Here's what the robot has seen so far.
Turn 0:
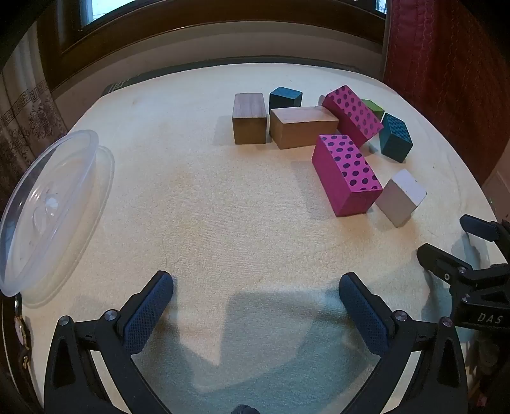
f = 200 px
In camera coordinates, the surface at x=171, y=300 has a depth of 4.2 inches.
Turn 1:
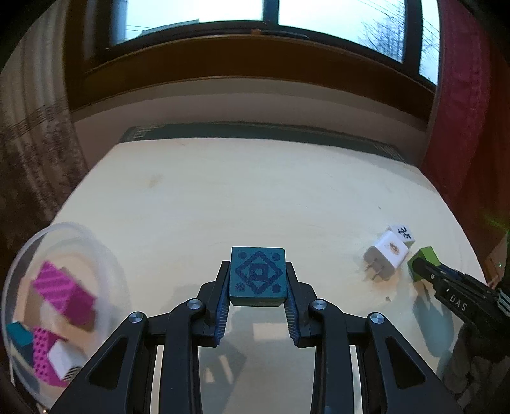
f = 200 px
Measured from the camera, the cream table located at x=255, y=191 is 10.3 inches away.
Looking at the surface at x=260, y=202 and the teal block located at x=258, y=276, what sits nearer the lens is the teal block located at x=258, y=276.
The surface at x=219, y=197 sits 9.8 inches from the camera.
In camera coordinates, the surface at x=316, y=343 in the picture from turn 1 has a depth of 2.5 inches.
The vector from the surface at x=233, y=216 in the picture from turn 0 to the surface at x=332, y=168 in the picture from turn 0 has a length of 3.2 inches.
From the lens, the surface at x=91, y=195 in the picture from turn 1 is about 9.5 inches away.
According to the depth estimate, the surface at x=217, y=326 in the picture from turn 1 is 2.7 inches from the camera.
